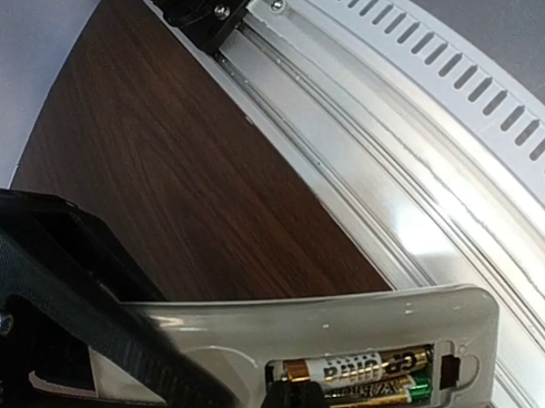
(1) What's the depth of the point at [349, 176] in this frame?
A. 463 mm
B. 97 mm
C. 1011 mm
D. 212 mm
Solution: D.
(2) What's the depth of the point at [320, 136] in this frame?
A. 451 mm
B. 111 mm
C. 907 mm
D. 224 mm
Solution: D.
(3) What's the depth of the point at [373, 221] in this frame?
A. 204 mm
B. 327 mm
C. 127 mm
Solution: A.
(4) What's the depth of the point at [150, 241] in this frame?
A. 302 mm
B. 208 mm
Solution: A.
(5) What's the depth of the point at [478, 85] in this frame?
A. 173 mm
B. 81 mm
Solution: A.
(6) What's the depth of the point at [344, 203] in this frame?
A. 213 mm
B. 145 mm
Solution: A.
